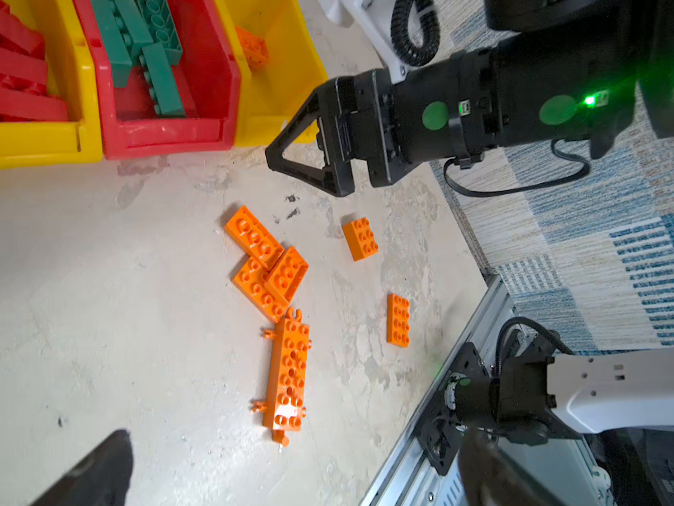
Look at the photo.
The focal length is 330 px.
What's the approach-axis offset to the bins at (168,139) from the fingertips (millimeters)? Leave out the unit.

244

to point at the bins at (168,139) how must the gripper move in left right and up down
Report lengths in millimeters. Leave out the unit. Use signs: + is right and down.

-107, -40

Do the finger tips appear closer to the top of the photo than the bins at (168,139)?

no

